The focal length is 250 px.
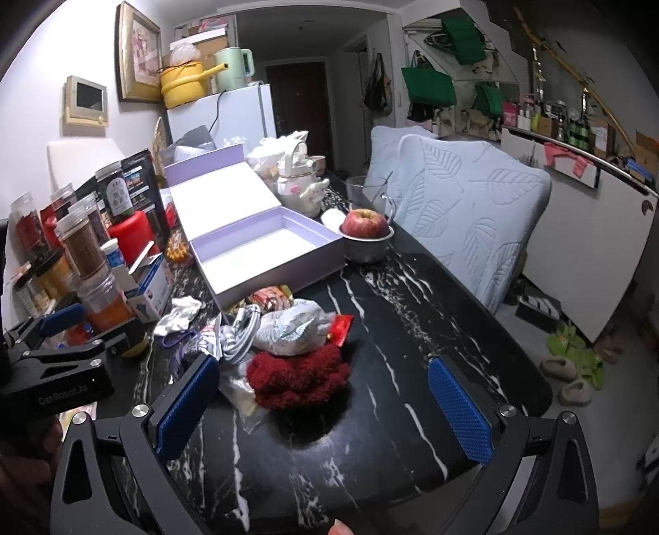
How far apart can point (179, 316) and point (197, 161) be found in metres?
0.429

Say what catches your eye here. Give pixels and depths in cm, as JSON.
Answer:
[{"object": "white patterned pouch", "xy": [293, 325], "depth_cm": 21.8}, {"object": "metal bowl", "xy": [366, 251], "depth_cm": 40.8}]

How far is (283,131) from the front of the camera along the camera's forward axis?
3.387 metres

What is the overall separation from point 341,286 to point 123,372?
0.374 meters

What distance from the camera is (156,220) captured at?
0.493m

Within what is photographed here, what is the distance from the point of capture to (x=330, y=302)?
1.215 feet

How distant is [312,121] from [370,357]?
401.2cm

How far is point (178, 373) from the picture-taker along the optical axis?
0.768 feet

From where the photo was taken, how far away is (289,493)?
0.167 meters

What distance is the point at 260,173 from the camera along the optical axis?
621mm

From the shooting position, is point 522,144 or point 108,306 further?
point 522,144

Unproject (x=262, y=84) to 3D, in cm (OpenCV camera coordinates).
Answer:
(-30.6, -96.6, 94.5)

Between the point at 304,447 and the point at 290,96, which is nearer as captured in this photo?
the point at 304,447

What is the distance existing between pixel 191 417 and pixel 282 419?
0.177 metres

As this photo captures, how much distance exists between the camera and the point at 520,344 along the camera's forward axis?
105.7cm

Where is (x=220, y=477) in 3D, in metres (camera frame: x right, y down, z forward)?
(-0.101, 0.191, 0.176)

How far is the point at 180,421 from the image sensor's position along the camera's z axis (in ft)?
0.233

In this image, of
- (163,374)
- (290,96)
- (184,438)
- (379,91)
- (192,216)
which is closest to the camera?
(184,438)
